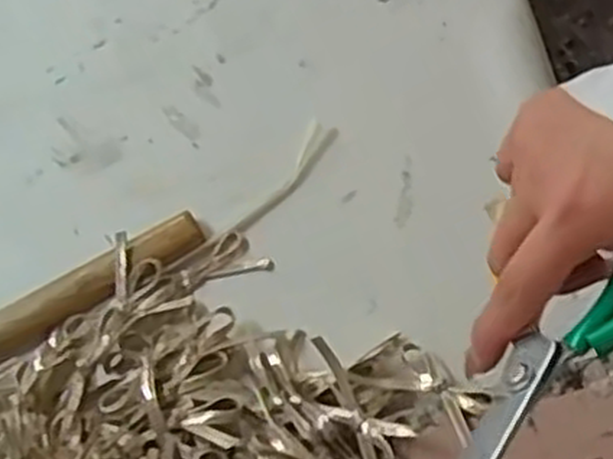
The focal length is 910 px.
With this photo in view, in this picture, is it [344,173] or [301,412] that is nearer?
[301,412]

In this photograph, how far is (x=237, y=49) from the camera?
0.699m

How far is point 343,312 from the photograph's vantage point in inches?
23.57

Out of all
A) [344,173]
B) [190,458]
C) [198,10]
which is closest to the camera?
[190,458]

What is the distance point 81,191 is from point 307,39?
0.197 m

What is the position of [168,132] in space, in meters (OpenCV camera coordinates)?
(-0.099, -0.072, 0.679)

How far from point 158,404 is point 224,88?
243 mm

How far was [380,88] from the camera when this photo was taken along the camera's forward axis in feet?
2.190

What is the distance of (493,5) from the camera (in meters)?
0.691

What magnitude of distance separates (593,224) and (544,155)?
0.117 feet

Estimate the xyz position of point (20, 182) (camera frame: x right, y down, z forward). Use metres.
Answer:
(-0.198, -0.035, 0.675)

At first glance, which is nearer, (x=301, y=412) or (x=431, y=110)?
(x=301, y=412)

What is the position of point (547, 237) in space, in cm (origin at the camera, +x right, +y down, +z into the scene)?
(8.8, 0.3, 32.7)

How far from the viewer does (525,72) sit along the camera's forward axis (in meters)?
0.663

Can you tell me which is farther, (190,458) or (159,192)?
(159,192)

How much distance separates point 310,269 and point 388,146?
4.20 inches

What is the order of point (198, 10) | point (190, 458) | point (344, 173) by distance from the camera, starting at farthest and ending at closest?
point (198, 10), point (344, 173), point (190, 458)

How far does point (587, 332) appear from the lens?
0.328 m

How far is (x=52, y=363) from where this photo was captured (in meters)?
0.580

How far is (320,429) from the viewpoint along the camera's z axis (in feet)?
1.727

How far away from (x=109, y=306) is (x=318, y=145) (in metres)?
0.178

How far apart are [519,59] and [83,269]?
34.1 centimetres

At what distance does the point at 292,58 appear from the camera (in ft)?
2.267
